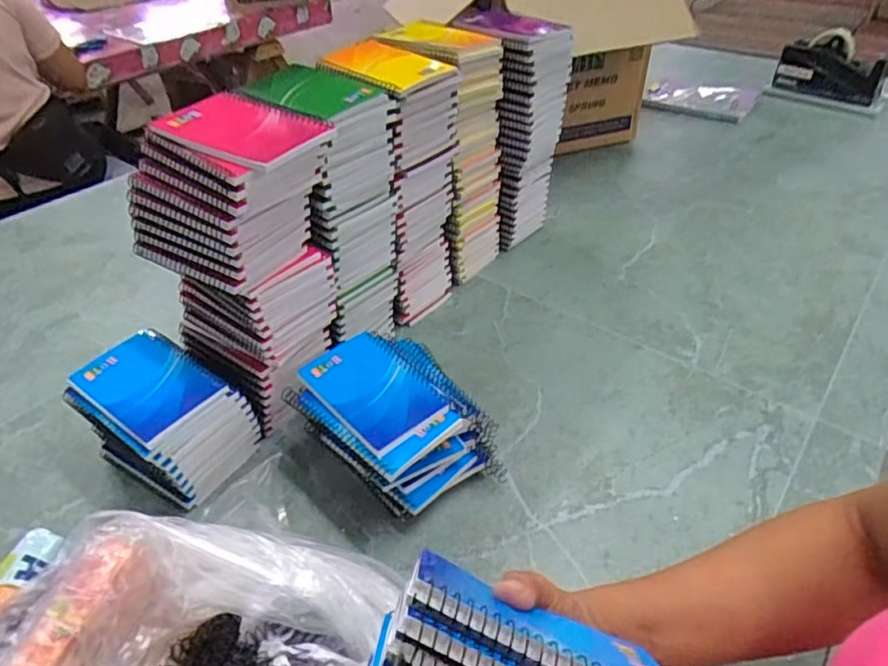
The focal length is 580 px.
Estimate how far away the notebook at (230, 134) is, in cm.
46.3
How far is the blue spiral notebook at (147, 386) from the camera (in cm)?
52.3
